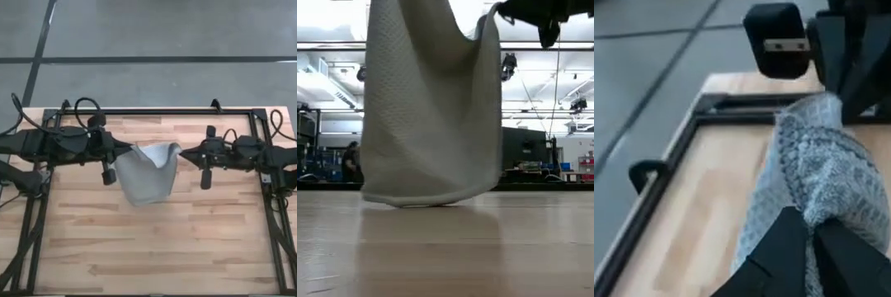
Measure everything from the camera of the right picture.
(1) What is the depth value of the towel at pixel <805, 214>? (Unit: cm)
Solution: 10.1 centimeters
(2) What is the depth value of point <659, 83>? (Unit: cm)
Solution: 271.6 centimeters
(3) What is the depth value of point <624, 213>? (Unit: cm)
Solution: 189.9 centimeters
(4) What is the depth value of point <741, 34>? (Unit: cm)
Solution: 297.1 centimeters
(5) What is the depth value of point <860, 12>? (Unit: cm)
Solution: 27.5 centimeters
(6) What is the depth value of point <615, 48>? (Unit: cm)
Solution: 326.2 centimeters
